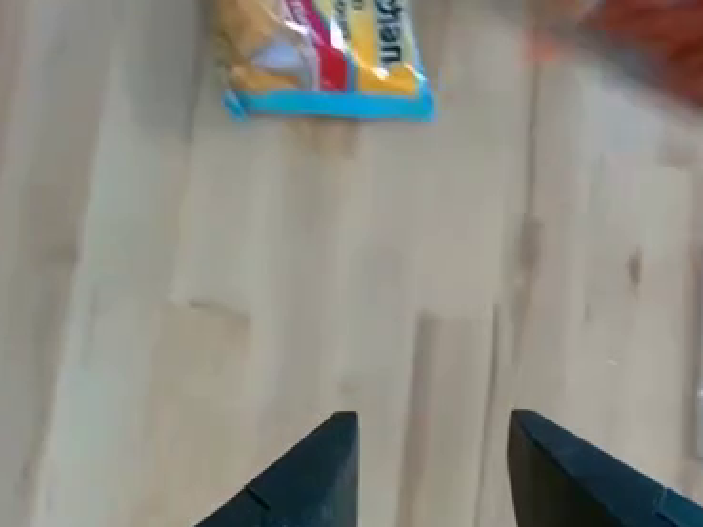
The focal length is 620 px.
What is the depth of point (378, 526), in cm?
32.7
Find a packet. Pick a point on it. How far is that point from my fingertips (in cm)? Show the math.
Where the fingertips would meet: at (448, 448), depth ~ 10.9 cm
Packet: at (319, 56), depth ~ 31.0 cm
Ahead = object depth - fingertip depth = 31.0 - 10.9 = 20.1 cm
Right of the fingertips ~ -4.5 cm
Down from the fingertips ~ -16.2 cm
Total distance = sqrt(ahead**2 + right**2 + down**2) = sqrt(20.1**2 + (-4.5)**2 + (-16.2)**2) = 26.2 cm
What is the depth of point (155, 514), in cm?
30.7
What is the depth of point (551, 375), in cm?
35.2
